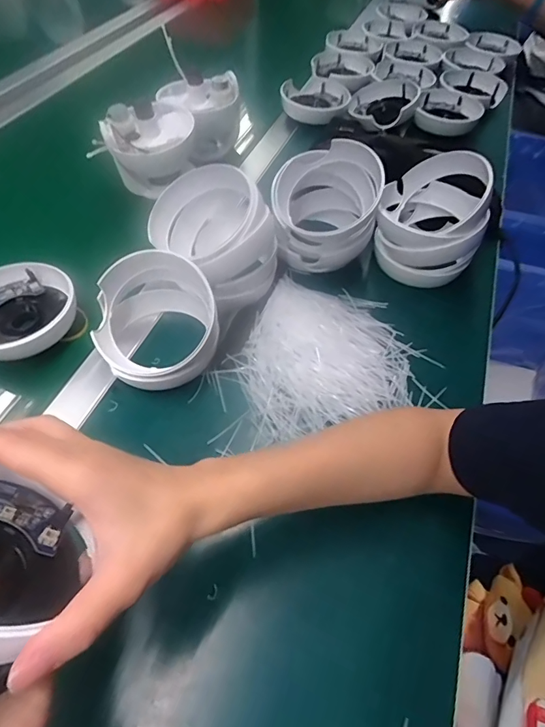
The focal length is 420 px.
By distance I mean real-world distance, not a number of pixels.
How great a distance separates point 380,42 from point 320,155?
0.594 m

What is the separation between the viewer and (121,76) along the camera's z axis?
629mm

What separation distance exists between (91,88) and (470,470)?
711 mm

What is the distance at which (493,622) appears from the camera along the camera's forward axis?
1.165 ft

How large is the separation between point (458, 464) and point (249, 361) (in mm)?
216

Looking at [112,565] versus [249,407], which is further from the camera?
[249,407]

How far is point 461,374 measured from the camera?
0.436m

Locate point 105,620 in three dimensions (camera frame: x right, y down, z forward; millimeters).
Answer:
(-69, 106, 173)

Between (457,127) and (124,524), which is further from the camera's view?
(457,127)

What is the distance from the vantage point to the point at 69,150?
63.6cm

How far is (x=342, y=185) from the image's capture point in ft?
1.718

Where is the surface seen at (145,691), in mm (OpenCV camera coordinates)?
(-84, 216, 276)

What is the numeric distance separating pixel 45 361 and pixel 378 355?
1.163 ft

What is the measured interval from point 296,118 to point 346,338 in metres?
0.470

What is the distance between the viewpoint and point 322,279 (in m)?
0.513

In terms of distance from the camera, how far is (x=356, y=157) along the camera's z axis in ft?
1.546

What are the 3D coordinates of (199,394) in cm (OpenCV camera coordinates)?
(-7.2, 3.1, 41.2)

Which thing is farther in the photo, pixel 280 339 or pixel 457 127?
pixel 457 127

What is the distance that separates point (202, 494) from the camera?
226mm

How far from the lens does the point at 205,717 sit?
275mm

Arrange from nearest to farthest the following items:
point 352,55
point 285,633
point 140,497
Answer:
point 140,497
point 285,633
point 352,55

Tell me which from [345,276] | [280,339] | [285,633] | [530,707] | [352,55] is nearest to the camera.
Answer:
[530,707]

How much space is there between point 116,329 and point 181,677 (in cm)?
33.1
